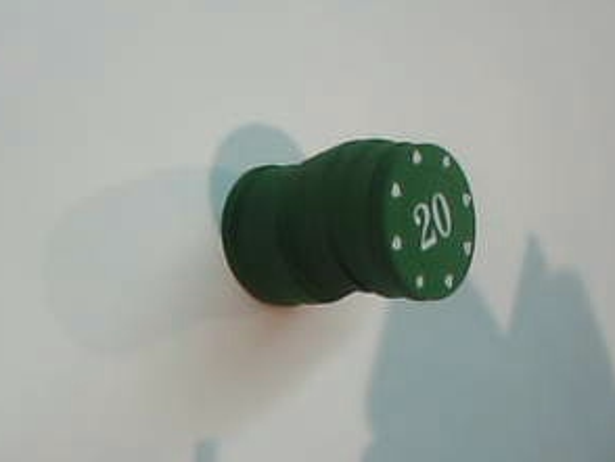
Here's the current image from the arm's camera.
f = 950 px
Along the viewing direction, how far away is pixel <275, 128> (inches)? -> 10.7 in
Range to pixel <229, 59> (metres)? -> 0.260 m
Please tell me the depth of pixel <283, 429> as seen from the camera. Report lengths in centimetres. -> 26.7 cm
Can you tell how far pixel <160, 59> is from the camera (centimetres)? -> 24.1 cm
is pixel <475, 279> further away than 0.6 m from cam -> No
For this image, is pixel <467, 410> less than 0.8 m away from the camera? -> Yes
